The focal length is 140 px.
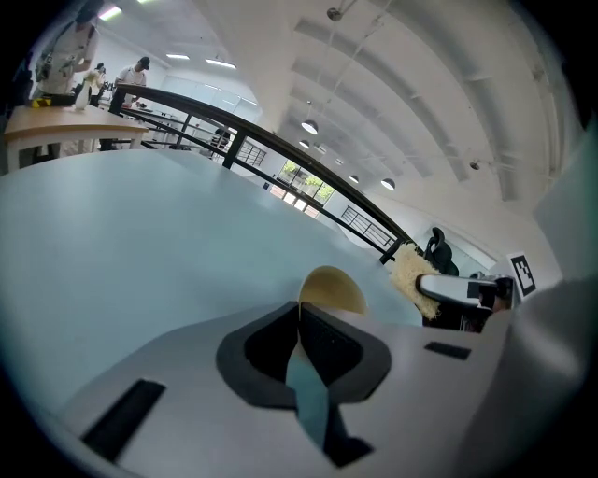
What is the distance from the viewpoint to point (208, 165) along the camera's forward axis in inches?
19.18

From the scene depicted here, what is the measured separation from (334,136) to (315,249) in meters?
6.20

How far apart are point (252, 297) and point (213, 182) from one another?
38.0cm

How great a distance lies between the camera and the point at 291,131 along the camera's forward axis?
572.5 cm

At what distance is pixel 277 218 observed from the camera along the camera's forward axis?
1.418 ft

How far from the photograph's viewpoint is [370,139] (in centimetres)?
396.7

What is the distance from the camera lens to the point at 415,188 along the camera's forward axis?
4.11 metres

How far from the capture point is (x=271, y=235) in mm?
322

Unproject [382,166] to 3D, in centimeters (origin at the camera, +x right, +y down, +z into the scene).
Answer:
(340.8, -275.4, 487.5)

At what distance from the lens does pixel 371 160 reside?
4926mm

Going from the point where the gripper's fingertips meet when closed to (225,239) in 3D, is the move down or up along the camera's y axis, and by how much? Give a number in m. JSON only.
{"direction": "up", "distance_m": 0.045}

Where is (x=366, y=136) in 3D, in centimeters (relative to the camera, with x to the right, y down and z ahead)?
(233.3, -333.8, 395.2)

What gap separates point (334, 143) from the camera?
533.2cm

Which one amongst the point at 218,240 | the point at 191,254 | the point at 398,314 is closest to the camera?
the point at 191,254

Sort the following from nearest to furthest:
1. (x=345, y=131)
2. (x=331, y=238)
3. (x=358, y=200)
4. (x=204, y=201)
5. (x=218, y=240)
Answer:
(x=218, y=240)
(x=204, y=201)
(x=331, y=238)
(x=358, y=200)
(x=345, y=131)

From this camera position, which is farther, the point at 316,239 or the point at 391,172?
the point at 391,172

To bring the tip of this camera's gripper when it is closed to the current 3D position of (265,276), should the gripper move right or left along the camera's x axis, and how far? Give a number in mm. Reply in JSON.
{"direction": "left", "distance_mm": 57}

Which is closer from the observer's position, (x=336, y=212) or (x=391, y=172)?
(x=391, y=172)

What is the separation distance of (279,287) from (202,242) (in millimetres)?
134

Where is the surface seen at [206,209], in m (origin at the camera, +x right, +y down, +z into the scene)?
(-0.186, -0.052, 0.258)

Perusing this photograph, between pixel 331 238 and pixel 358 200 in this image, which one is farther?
pixel 358 200

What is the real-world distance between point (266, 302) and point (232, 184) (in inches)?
17.21

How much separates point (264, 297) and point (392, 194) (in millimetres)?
6430

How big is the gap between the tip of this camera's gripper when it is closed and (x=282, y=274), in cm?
12.7

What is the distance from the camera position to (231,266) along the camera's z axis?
0.18 m

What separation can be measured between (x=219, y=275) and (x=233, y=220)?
0.491 ft

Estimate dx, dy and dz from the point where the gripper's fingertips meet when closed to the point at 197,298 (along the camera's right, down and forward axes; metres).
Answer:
(-0.112, 0.013, 0.012)
